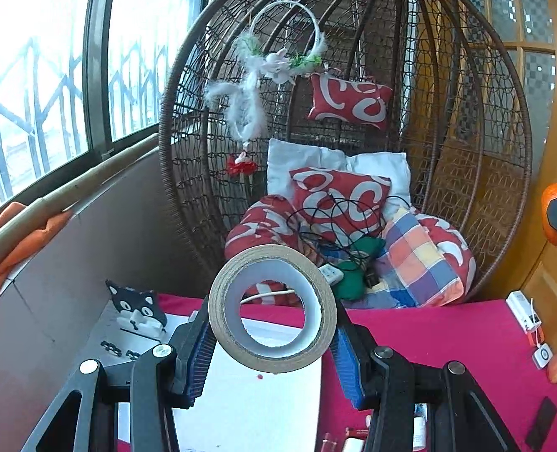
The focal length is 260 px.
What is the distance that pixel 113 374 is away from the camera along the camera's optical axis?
0.190 ft

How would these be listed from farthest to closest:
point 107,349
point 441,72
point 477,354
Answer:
point 441,72, point 477,354, point 107,349

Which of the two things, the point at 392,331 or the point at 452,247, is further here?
the point at 452,247

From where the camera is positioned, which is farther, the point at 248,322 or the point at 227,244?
the point at 227,244

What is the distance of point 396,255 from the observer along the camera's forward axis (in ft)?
2.388

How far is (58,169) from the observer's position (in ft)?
1.415

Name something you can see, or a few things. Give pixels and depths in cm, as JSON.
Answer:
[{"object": "white tray", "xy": [258, 424], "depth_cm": 31.8}, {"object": "cat-shaped holder", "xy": [135, 307], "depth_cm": 41.1}, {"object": "wicker hanging chair", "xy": [358, 136], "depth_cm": 99.3}, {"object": "magenta table", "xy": [442, 345], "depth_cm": 45.2}, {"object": "brown tape roll", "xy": [229, 328], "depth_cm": 8.7}]

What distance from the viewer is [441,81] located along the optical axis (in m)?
0.745

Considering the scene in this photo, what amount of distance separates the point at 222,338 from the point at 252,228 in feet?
1.786

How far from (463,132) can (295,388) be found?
3.256 ft

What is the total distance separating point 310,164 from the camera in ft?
3.034

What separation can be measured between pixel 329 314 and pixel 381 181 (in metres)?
0.908

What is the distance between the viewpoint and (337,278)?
2.015 ft

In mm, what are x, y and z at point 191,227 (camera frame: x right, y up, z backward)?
(-185, -3, -528)

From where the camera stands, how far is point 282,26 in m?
0.591

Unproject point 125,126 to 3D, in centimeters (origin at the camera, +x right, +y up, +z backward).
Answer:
(-56.9, 38.3, -79.2)

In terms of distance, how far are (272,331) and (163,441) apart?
1.487 ft

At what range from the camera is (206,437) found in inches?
11.27
